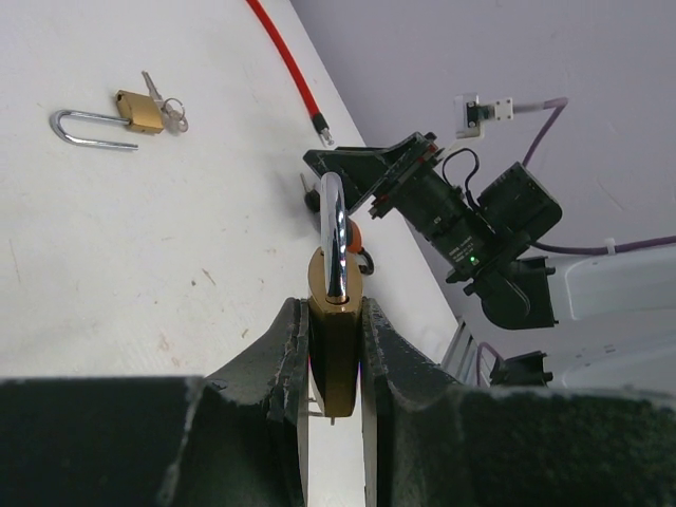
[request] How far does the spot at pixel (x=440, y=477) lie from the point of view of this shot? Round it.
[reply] 4 cm
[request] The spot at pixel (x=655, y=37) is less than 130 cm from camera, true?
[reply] yes
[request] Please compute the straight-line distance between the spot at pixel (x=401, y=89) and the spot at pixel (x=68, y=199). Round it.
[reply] 62 cm
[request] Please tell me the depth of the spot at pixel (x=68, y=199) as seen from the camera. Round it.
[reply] 24 cm
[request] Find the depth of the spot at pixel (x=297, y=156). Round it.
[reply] 51 cm
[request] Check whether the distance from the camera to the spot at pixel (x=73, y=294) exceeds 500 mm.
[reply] no
